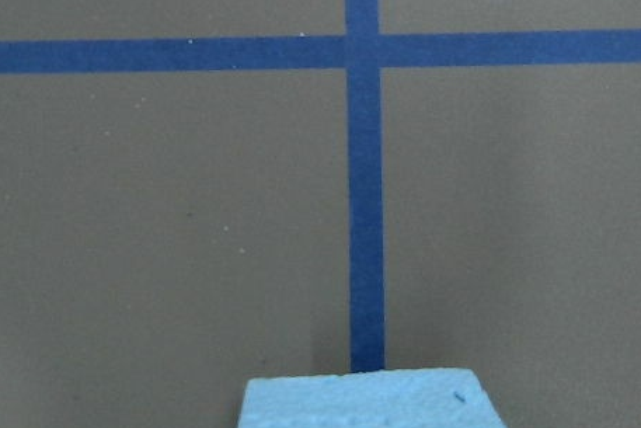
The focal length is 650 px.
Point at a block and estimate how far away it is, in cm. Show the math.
Pixel: (392, 420)
Edge pixels: (240, 419), (500, 419)
Size in pixels = 500 - 240 = 260 px
True size ≈ 5.8 cm
Depth = focal length × true size / size in pixels = 650 × 5.8 / 260 = 14.5 cm
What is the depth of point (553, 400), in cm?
18.4
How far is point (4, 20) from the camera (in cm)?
19.8
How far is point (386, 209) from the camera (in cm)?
19.0
